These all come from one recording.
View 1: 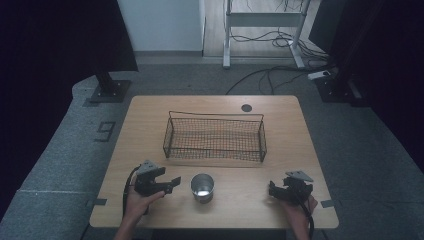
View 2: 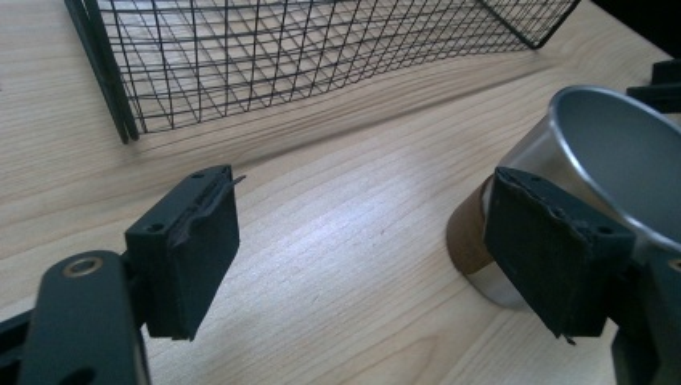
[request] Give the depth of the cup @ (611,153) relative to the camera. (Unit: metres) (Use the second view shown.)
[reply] about 0.165 m
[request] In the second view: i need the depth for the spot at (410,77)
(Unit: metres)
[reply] about 0.263 m
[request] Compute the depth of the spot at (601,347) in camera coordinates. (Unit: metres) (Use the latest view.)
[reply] about 0.175 m
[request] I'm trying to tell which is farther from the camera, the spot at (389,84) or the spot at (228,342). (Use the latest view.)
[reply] the spot at (389,84)
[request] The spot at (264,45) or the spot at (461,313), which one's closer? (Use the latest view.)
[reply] the spot at (461,313)
